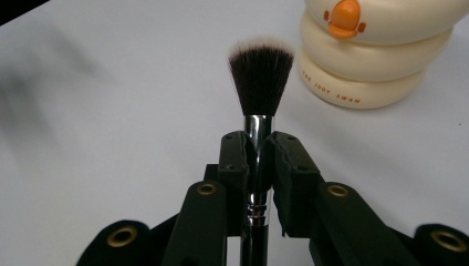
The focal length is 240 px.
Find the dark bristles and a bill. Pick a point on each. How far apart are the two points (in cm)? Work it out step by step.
Dark bristles: pixel (261, 75), depth: about 7.9 cm
Bill: pixel (345, 17), depth: about 13.7 cm
Gap across the image: about 7.3 cm
Depth gap = 13.7 - 7.9 = 5.8 cm
Distance = sqrt(gap across the image^2 + depth gap^2) = sqrt(7.3^2 + 5.8^2) = 9.3 cm
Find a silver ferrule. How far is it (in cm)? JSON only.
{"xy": [257, 133], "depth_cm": 8.4}
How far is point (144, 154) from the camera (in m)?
0.220
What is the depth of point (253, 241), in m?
0.085
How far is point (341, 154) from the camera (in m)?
0.186
